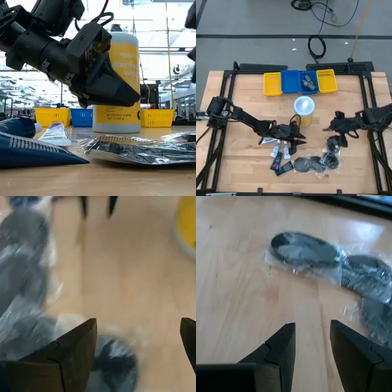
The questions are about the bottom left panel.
Where does the packets at (x=8, y=285) sit laterally compared with the fingertips?

15.2 centimetres to the left

Does the TCP fall short of the packets at (x=8, y=285) after 20 centimetres along its heading? (Y/N)

N

